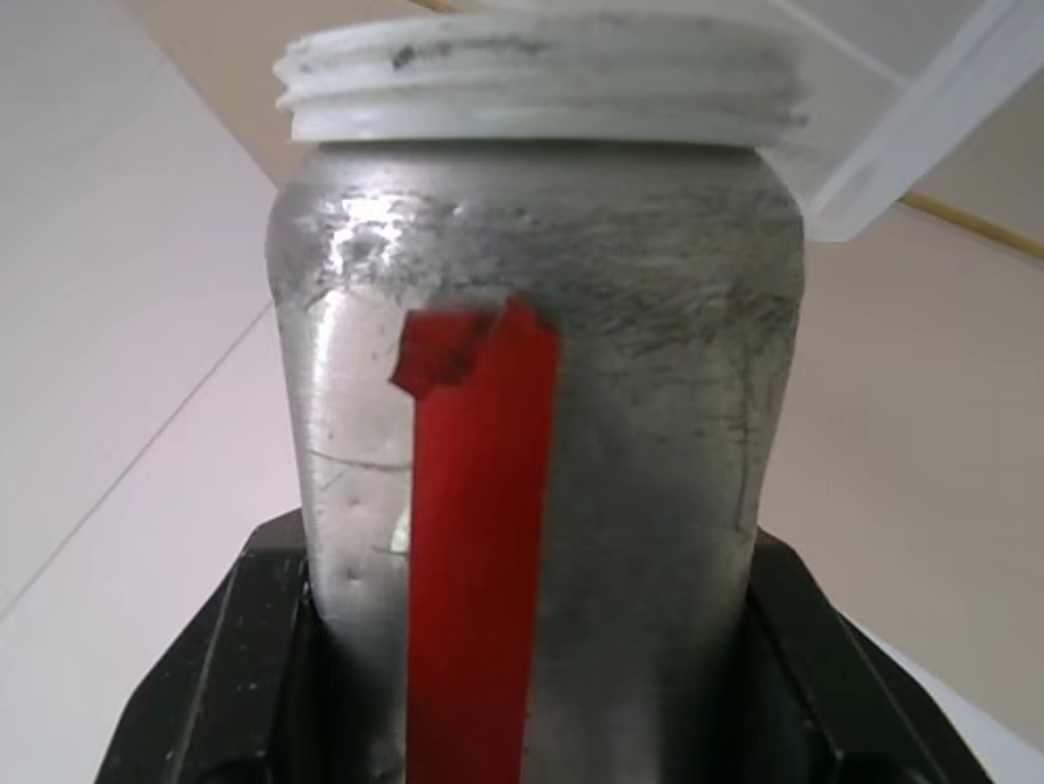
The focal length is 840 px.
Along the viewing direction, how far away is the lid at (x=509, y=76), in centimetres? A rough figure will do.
Approximately 6 cm
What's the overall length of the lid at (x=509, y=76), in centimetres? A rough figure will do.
Approximately 4 cm
